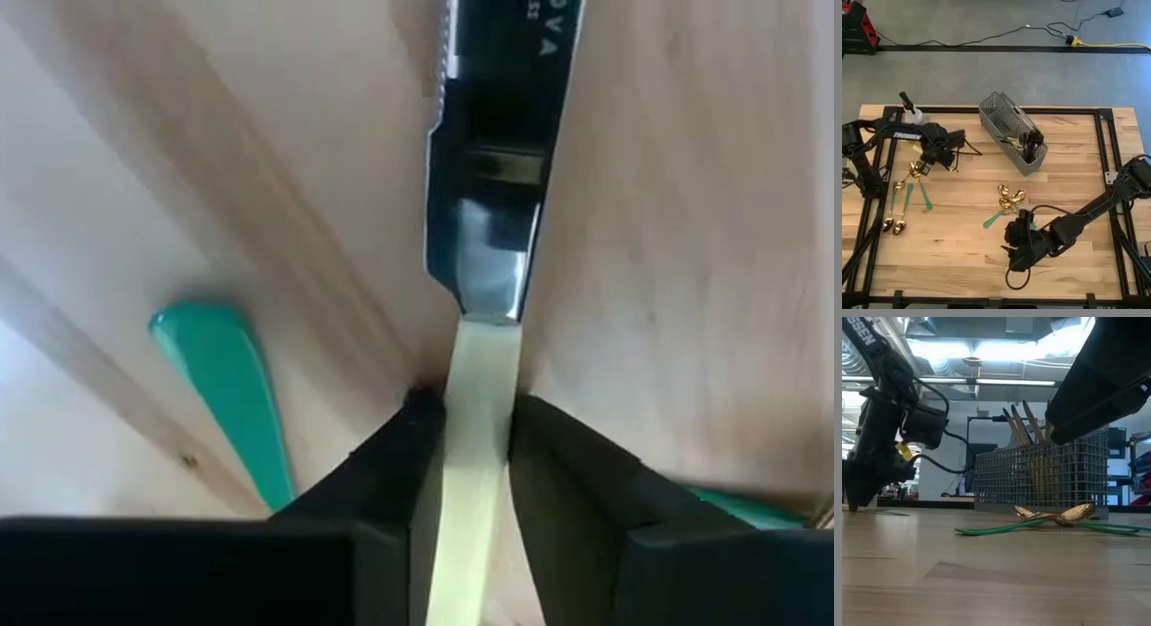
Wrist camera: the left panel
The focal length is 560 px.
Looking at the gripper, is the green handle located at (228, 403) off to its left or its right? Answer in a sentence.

From the hand's current position, the green handle located at (228, 403) is to the left.

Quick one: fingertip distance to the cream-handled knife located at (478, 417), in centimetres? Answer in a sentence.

From the end effector fingertips to the cream-handled knife located at (478, 417) it is 2.1 centimetres.

